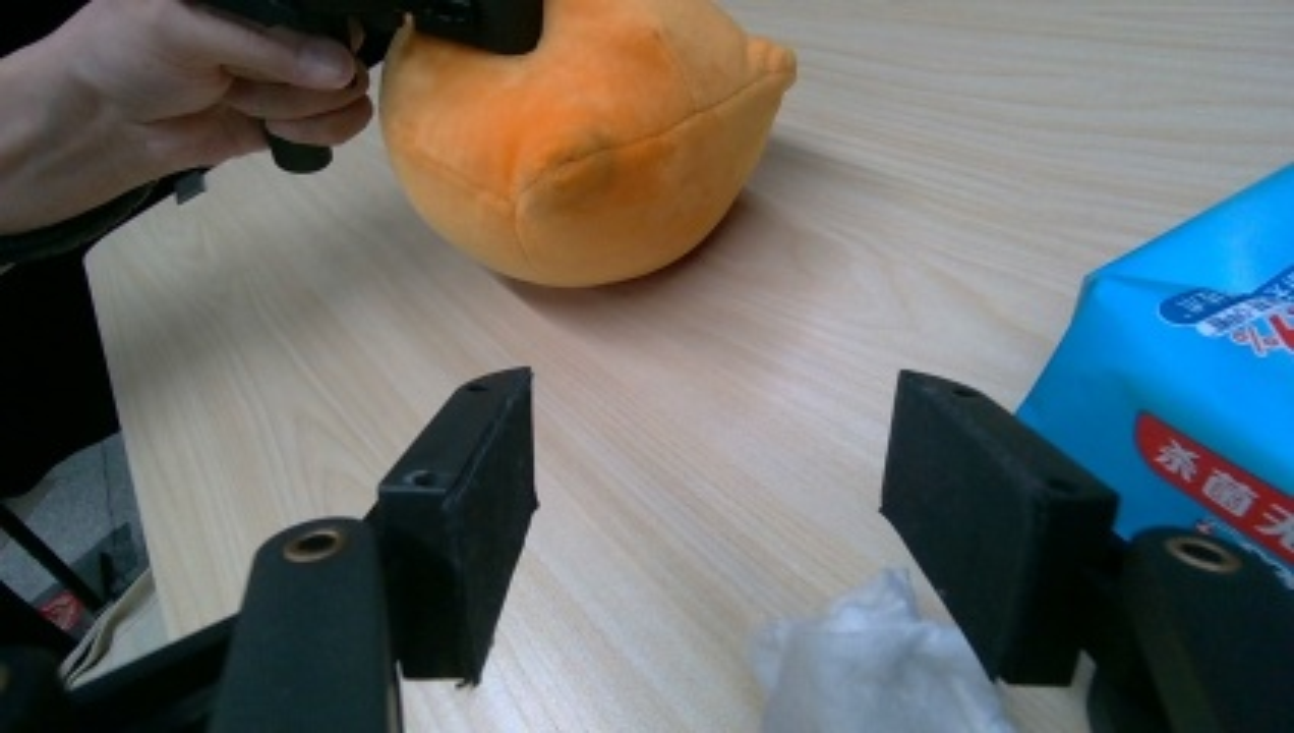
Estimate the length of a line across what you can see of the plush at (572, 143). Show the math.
True size ~ 12.6 cm
Opposite edges: (386, 143), (764, 143)
Size in pixels = 764 - 386 = 378 px
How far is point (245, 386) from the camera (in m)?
0.299
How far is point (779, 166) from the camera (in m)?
0.279
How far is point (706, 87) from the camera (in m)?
0.200
